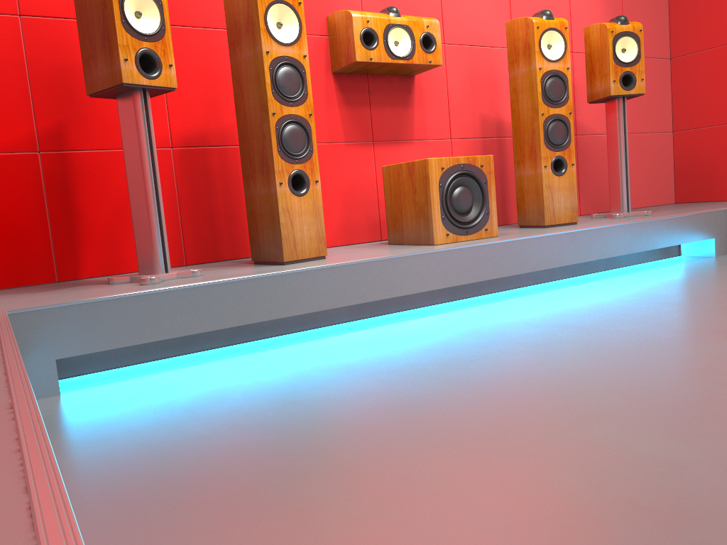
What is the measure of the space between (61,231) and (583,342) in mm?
1943

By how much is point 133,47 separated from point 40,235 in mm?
860

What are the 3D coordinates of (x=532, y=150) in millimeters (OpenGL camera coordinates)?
(836, 601, -3109)

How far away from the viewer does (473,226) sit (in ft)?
8.92

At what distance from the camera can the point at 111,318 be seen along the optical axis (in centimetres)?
180

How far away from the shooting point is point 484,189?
8.95ft

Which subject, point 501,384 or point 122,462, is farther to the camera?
point 501,384

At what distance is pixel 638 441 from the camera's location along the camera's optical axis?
3.59ft

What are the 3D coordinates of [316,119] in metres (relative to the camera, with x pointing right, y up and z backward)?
(-0.22, 0.72, -2.98)

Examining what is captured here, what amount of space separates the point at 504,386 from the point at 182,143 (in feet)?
5.93

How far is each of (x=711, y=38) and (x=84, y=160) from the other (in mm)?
3899

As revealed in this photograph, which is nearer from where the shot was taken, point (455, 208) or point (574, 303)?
point (574, 303)

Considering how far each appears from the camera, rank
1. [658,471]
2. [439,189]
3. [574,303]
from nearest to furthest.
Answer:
[658,471] < [574,303] < [439,189]

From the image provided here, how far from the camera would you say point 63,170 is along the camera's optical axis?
2432mm

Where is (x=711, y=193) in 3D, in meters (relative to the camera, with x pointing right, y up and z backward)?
(2.35, 0.53, -4.24)

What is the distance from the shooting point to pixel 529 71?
305 centimetres

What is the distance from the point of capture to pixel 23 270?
2.38m

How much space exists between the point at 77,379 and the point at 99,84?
96 centimetres

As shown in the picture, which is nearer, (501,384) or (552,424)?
(552,424)

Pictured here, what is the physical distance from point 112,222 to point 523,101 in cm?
201

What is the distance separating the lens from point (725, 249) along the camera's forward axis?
3417mm

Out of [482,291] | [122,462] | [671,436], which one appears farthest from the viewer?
[482,291]

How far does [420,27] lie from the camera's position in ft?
9.79
